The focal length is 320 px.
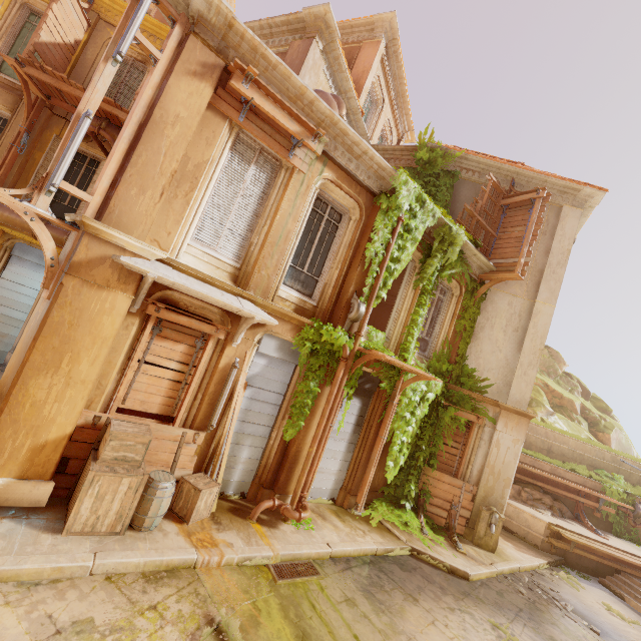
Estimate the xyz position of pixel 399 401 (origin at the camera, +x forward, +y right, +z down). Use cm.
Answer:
(984, 241, 247)

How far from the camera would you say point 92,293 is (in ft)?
17.3

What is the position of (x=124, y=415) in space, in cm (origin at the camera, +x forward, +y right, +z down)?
(611, -373, 181)

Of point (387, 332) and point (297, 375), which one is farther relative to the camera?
point (387, 332)

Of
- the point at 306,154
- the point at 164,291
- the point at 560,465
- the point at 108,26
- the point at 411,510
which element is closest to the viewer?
the point at 164,291

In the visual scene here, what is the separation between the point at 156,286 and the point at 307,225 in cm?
397

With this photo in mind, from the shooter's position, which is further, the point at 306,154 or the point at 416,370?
the point at 416,370

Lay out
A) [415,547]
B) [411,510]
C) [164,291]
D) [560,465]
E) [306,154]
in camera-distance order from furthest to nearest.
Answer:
[560,465] > [411,510] > [415,547] > [306,154] > [164,291]

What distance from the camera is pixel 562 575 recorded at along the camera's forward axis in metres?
10.6

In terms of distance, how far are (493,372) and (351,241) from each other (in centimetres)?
716

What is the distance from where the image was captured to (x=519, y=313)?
11586mm

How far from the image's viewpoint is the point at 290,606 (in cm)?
522

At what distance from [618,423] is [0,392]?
38.8 metres

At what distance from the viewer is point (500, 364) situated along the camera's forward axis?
11.4 meters

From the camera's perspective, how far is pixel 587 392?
28250 mm

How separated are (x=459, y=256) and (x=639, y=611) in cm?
1265

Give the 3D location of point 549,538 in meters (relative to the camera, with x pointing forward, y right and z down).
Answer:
(11.83, 8.45, 8.04)

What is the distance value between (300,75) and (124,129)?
5930 millimetres

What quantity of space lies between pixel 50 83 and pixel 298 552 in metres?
14.2

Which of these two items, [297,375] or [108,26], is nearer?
[297,375]

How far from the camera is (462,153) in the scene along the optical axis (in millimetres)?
11992

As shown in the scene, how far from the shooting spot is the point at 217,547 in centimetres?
571

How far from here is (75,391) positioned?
207 inches
